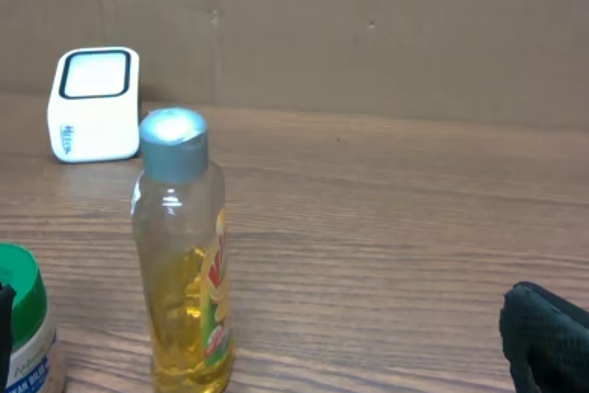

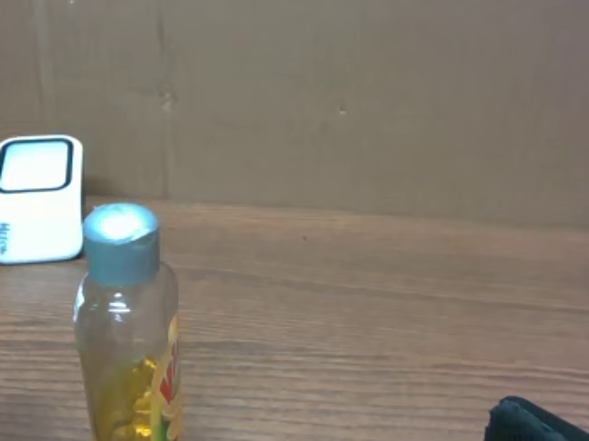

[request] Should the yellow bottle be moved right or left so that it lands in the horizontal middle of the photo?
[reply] Right
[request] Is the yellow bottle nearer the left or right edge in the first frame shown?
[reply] Left
